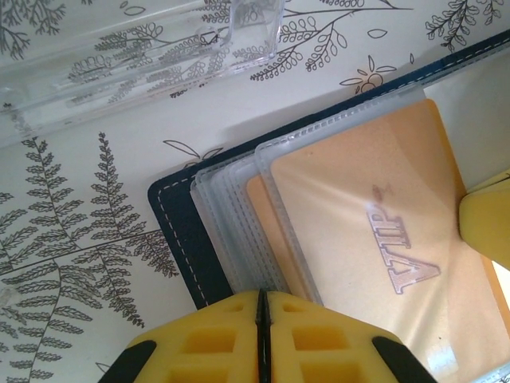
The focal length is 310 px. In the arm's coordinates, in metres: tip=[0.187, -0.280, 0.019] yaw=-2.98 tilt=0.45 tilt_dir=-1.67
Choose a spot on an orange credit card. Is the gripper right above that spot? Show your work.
Orange credit card: at (359, 183)
Going straight down, the gripper lands at: (260, 297)
Gap right in the picture ~ 0.028 m
Gap up in the picture ~ 0.037 m
Picture right, in the arm's axes = (cos(yaw), sin(yaw)) = (cos(-2.98), sin(-2.98)) = (-0.987, -0.161)
Picture up, in the arm's axes = (-sin(yaw), cos(yaw)) = (0.161, -0.987)
Move = gap right * picture right + gap up * picture up = 0.028 * (-0.987, -0.161) + 0.037 * (0.161, -0.987) = (-0.022, -0.041) m
New position = tip + move = (0.187, -0.280) + (-0.022, -0.041) = (0.165, -0.321) m
Distance to move = sqrt((-0.022)**2 + (-0.041)**2) = 0.047 m
Lined up (within 0.02 m)? 0.047 >= 0.02, so no
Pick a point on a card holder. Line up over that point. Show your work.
Card holder: at (177, 231)
Going straight down, the gripper lands at: (260, 297)
Gap right in the picture ~ -0.027 m
Gap up in the picture ~ 0.023 m
Picture right, in the arm's axes = (cos(yaw), sin(yaw)) = (cos(-2.98), sin(-2.98)) = (-0.987, -0.161)
Picture up, in the arm's axes = (-sin(yaw), cos(yaw)) = (0.161, -0.987)
Move = gap right * picture right + gap up * picture up = -0.027 * (-0.987, -0.161) + 0.023 * (0.161, -0.987) = (0.030, -0.018) m
New position = tip + move = (0.187, -0.280) + (0.030, -0.018) = (0.217, -0.298) m
Distance to move = sqrt(0.030**2 + (-0.018)**2) = 0.035 m
Lined up before moving (within 0.02 m)? 0.035 >= 0.02, so no
